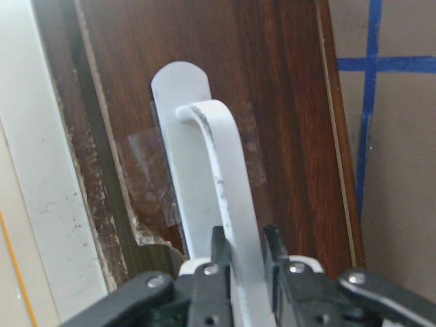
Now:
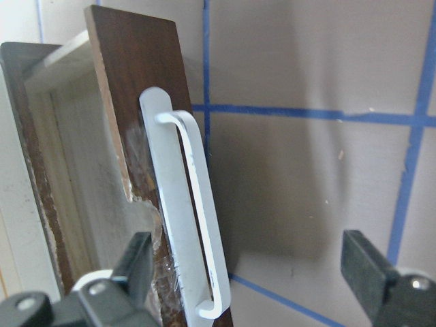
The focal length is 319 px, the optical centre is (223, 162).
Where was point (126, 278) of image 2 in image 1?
on the gripper
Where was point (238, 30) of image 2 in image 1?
out of view
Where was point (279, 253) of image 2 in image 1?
out of view
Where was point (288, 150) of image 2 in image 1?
out of view
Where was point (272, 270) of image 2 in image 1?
out of view
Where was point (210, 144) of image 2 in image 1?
[372, 127]
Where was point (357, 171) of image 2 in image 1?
out of view
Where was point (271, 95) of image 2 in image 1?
out of view
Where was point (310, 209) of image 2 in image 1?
out of view
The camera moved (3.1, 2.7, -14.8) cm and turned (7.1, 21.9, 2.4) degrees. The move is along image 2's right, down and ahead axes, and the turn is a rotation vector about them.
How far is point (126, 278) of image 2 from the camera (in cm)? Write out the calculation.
Same point in image 1: it moves with the camera, so can't triangulate
Depth ≈ 10.8 cm
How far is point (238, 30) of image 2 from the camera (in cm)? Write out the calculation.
Same point in image 1: out of view, so can't triangulate
Depth ≈ 35.6 cm
